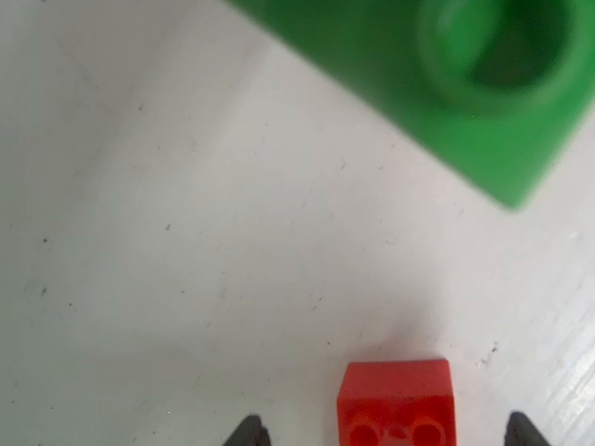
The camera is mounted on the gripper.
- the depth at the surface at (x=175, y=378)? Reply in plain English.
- Estimated at 14.9 cm.
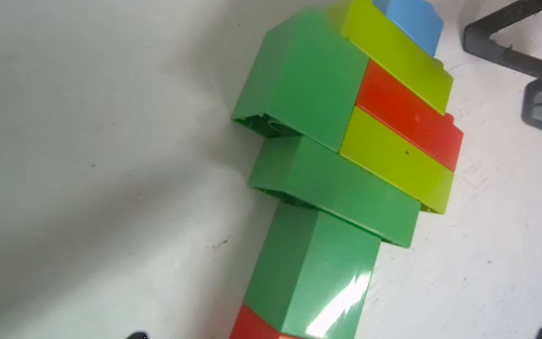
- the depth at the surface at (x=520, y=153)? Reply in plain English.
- Estimated at 23.8 cm.
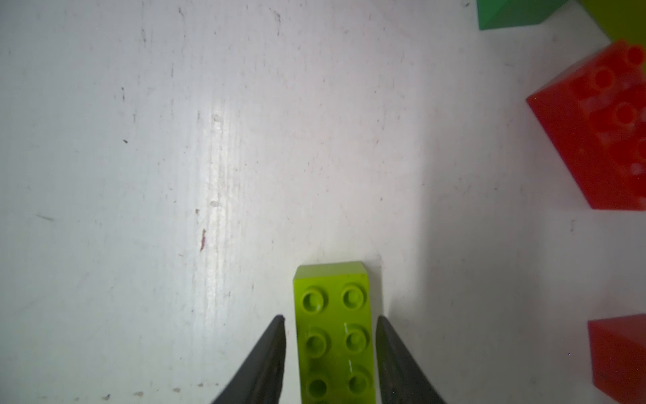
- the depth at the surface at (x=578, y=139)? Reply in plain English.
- Estimated at 10.4 cm.
